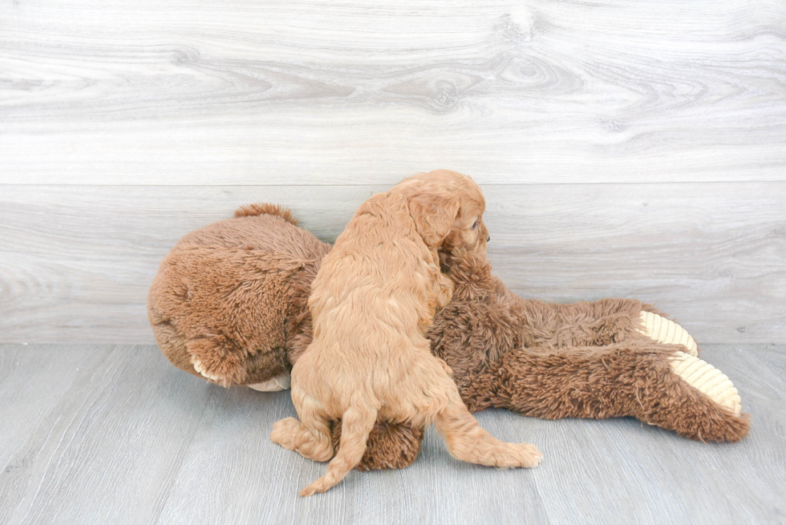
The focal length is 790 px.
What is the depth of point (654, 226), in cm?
112.1
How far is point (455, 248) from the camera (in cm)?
96.7
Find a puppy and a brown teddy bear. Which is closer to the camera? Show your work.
Puppy: pixel (388, 331), depth: about 85.9 cm
Brown teddy bear: pixel (475, 334), depth: about 100.7 cm
Compare the depths: 85.9 < 100.7
Answer: puppy
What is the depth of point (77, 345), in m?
1.202
